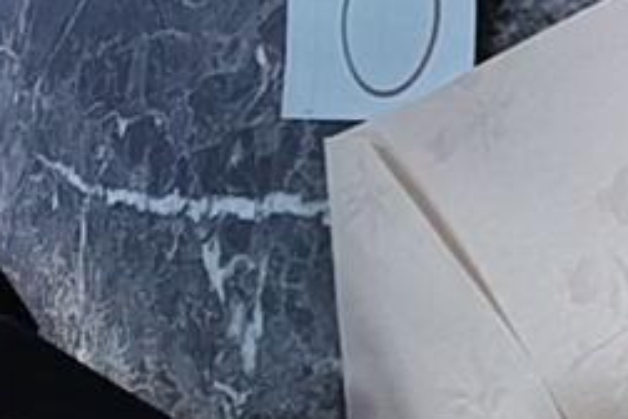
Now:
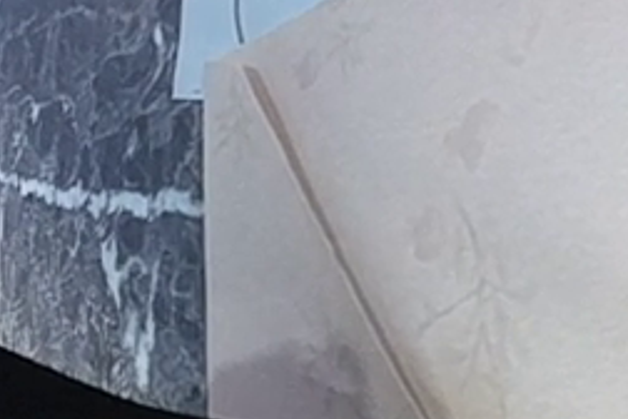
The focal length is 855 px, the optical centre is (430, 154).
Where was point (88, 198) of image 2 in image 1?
[187, 204]
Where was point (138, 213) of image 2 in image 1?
[244, 215]
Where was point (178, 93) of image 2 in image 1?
[287, 112]
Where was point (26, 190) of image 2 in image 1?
[113, 199]
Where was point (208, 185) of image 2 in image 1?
[320, 188]
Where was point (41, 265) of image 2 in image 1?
[132, 268]
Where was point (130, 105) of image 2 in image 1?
[232, 119]
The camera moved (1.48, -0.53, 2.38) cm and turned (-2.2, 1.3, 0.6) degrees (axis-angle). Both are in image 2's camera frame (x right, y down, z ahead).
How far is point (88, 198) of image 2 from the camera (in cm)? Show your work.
Match in image 1: (187, 204)
Lens distortion: too large to triangulate
Estimated depth ≈ 21.1 cm
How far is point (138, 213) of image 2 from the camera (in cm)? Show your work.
Match in image 1: (244, 215)
Lens distortion: too large to triangulate
Estimated depth ≈ 18.5 cm
